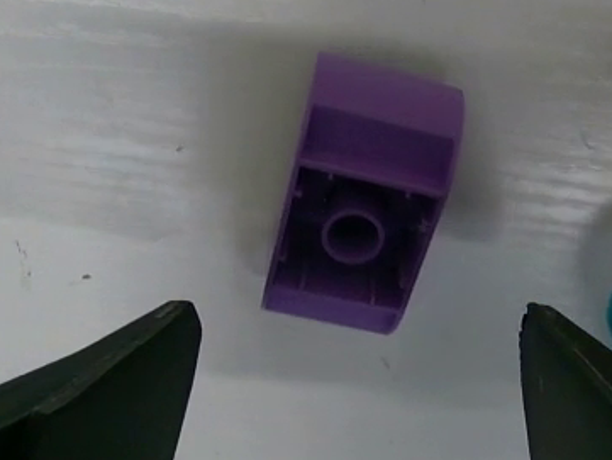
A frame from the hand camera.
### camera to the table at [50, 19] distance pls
It's roughly 14.4 centimetres from the lens.

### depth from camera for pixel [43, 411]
9.0 centimetres, roughly.

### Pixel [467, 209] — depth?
15.8 centimetres from the camera.

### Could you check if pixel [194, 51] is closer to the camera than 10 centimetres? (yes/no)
No

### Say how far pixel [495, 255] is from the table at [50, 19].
The distance is about 11.4 centimetres.

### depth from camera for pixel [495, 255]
Looks like 16.4 centimetres.

